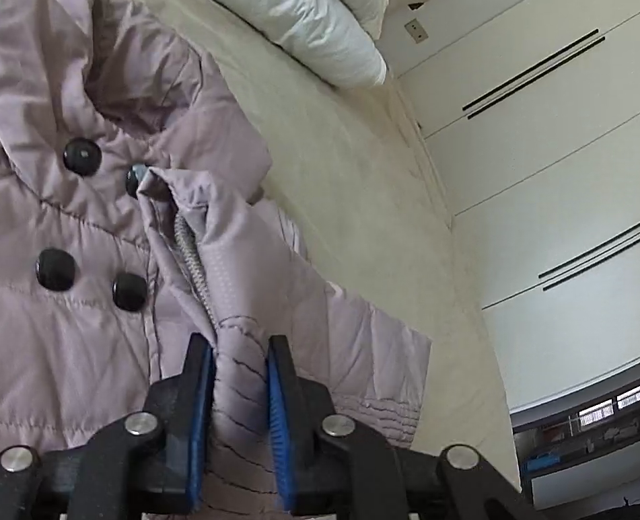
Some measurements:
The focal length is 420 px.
lens-to-point x=394, y=194 distance (cm) ... 89.6
lens-to-point x=369, y=169 distance (cm) ... 84.1
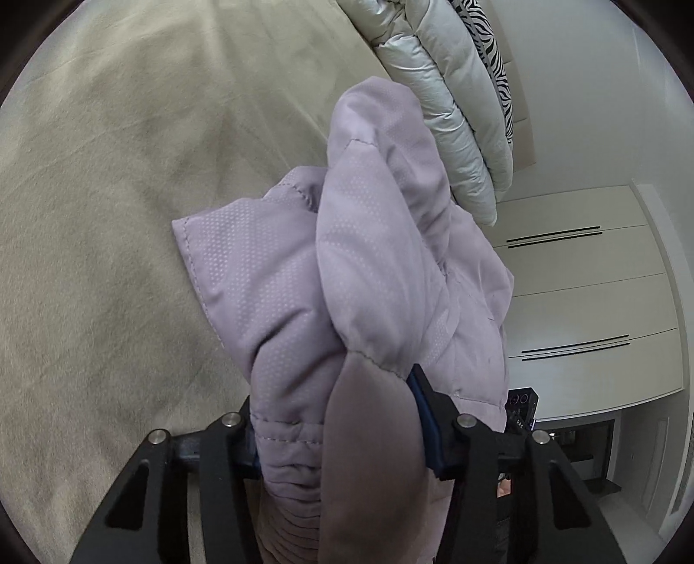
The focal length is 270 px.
lens-to-point x=466, y=459 distance (cm) ... 6.1
lens-to-point x=234, y=291 distance (cm) ... 8.0
